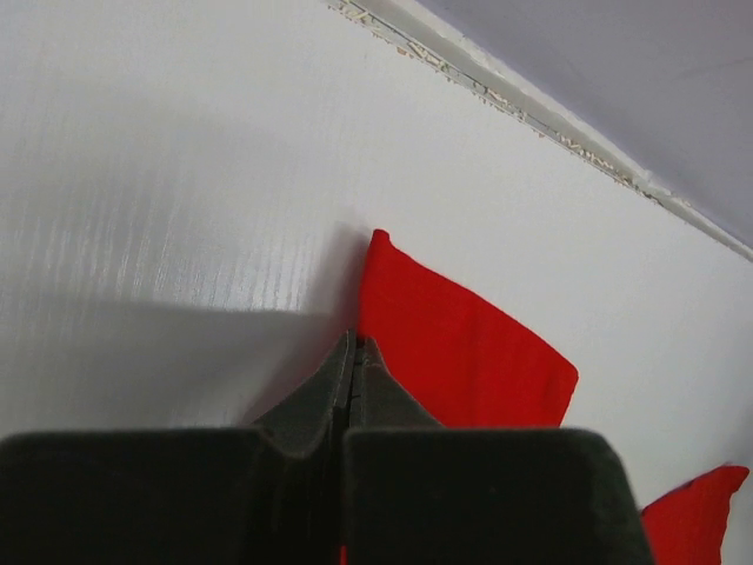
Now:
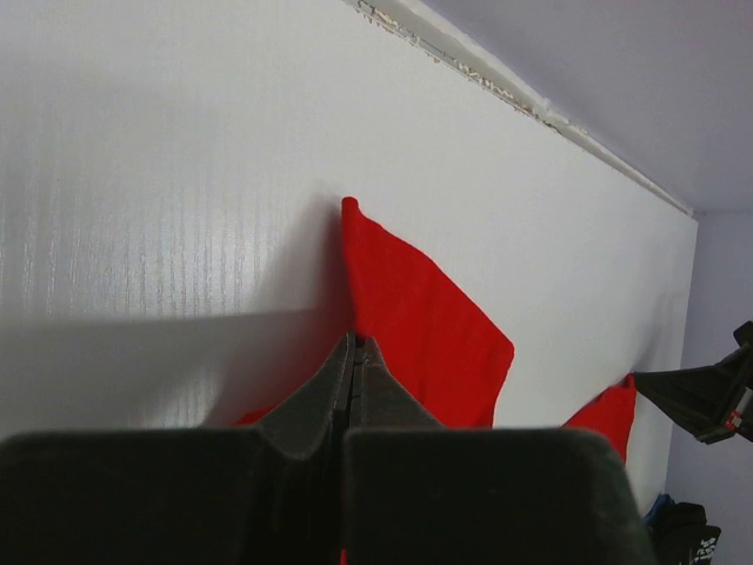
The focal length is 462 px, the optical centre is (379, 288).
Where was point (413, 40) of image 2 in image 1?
[520, 116]
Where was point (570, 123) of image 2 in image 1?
[672, 194]
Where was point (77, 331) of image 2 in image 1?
[217, 346]
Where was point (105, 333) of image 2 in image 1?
[237, 351]
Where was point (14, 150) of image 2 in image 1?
[198, 199]
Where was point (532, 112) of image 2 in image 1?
[632, 183]
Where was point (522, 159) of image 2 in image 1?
[619, 228]
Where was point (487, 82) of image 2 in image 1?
[588, 154]
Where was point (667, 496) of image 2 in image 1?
out of view
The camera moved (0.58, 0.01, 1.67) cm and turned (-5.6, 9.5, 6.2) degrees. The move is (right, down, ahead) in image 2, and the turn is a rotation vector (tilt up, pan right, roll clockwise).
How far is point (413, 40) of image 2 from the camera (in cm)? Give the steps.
Match in image 1: (520, 116)
Lens distortion: small
With the camera's turn undone = (520, 116) rotated by (5.6, -9.5, -6.2) degrees = (422, 59)
Shift in y = 59 - 40 = 19 px
Pixels from centre = 59 - 288 = -229 px
Depth = (focal length * move down - pixels from centre * move ahead) / shift = (462 * 0.01 - (-229) * 1.67) / 19 = (4.62 - (-382.43)) / 19 = 387.05 / 19 = 20.4 cm
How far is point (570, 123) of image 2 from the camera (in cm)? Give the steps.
Match in image 1: (672, 194)
Lens distortion: small
With the camera's turn undone = (672, 194) rotated by (5.6, -9.5, -6.2) degrees = (567, 130)
Shift in y = 130 - 123 = 7 px, too small to triangulate
Depth ≈ 32.0 cm
